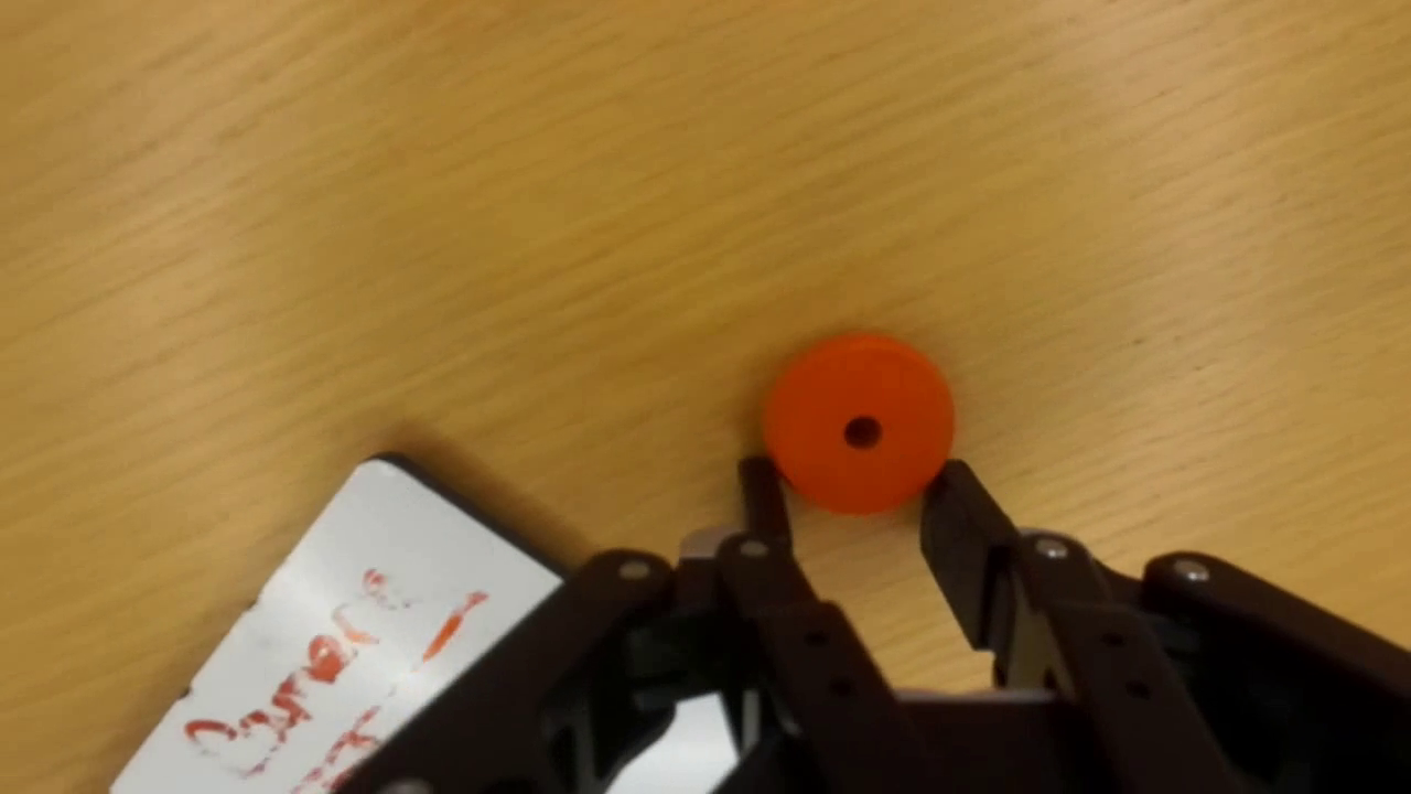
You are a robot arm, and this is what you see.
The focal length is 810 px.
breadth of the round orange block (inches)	1.4
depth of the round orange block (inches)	6.2
